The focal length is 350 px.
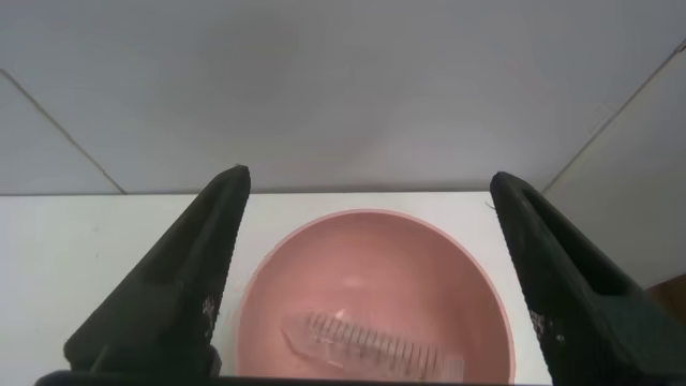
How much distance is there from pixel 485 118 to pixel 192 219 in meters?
0.222

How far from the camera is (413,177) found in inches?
12.18

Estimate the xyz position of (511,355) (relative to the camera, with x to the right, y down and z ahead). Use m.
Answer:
(0.089, 0.083, 0.180)

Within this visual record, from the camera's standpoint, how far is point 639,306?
72 millimetres

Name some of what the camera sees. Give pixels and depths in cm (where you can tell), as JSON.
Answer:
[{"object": "clear tube", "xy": [375, 346]}, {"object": "pink bowl", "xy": [375, 268], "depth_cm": 25.0}]

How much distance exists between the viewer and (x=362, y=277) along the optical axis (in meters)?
0.252

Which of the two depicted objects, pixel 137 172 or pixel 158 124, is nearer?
pixel 158 124

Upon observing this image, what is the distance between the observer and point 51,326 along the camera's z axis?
25.6 centimetres

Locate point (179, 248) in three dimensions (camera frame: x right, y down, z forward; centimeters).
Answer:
(-4.0, 1.3, 8.6)

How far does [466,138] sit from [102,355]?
260 mm

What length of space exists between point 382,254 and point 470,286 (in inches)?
2.42

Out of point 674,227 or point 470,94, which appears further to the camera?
point 674,227

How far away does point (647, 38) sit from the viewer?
0.659 feet

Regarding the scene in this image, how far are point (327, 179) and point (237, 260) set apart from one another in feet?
0.334

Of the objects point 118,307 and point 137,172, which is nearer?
point 118,307

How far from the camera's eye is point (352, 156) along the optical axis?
0.282 meters

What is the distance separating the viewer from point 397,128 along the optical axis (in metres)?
0.255

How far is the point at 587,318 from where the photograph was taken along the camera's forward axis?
7.3cm
